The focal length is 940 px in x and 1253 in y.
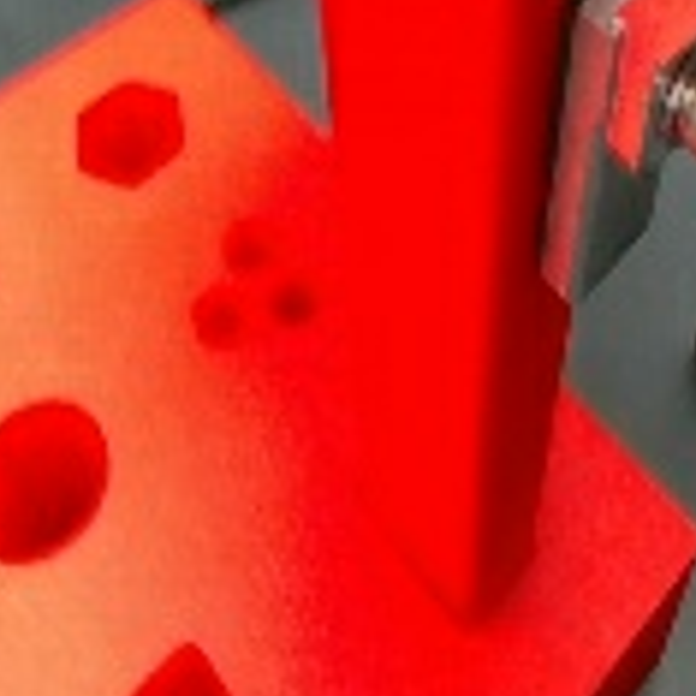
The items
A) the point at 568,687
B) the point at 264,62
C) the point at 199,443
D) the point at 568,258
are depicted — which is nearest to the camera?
the point at 568,258

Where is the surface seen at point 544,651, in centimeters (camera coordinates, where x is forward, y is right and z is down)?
(20.9, 4.5, 5.2)

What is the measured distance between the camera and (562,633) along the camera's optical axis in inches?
8.30

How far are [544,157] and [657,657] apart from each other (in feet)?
0.516

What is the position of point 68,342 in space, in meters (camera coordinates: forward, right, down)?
(0.259, -0.075, -0.001)

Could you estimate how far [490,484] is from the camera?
17.8 centimetres

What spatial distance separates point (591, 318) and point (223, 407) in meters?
0.137

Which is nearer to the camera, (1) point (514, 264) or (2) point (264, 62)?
(1) point (514, 264)

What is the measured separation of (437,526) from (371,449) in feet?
0.066

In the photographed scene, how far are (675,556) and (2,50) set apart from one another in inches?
11.40

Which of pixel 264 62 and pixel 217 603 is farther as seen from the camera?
pixel 264 62

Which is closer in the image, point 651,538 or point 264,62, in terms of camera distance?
point 651,538

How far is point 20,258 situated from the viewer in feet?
0.900

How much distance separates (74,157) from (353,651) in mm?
152

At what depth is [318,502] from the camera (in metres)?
0.231

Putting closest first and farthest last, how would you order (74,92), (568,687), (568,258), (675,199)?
(568,258)
(568,687)
(74,92)
(675,199)

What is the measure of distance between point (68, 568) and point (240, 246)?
87 mm

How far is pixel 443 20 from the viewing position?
12.5 cm

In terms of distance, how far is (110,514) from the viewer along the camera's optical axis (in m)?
0.233

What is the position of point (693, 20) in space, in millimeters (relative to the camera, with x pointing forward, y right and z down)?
(105, 40, -29)

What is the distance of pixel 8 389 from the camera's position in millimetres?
253

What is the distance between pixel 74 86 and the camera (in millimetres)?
309

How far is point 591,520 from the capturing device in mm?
224
